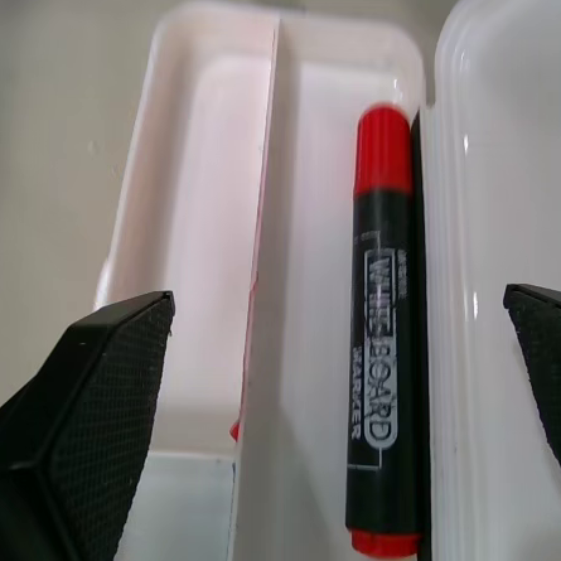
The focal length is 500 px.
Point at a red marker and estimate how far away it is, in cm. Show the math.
Pixel: (386, 373)
Edges: (351, 330), (412, 330)
Size in the image = 412 - 351 = 61 px
True size ≈ 1.6 cm
Depth = focal length * true size / size in the image = 500 * 1.6 / 61 = 13.1 cm
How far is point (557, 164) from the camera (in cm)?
11.9
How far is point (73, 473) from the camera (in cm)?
6.1
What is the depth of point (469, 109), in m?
0.15
